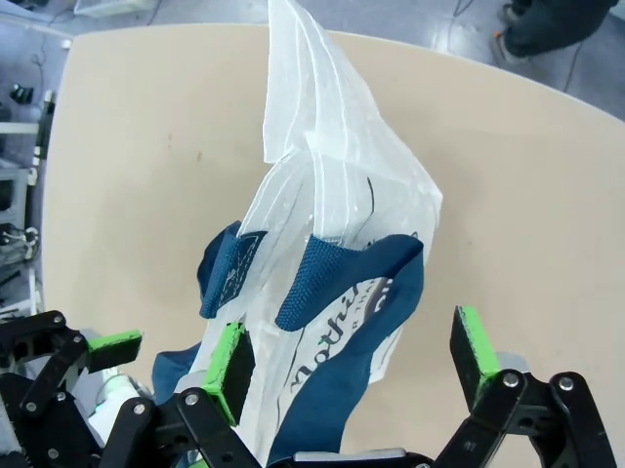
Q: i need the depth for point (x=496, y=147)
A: ~34.6 centimetres
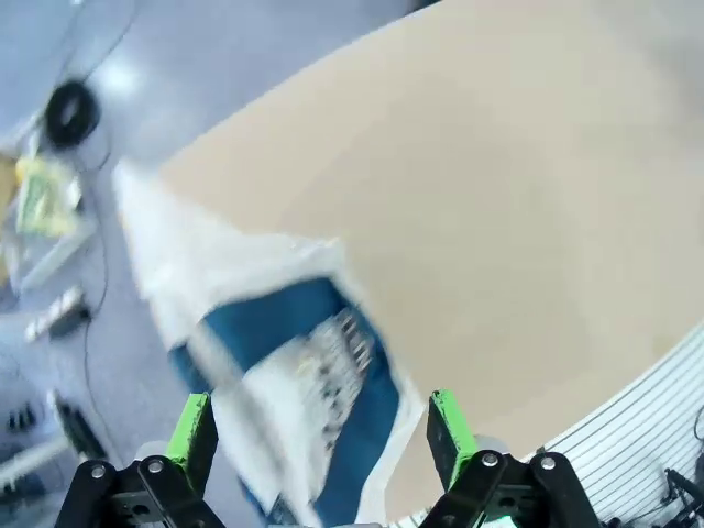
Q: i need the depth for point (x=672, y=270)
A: ~41.5 centimetres
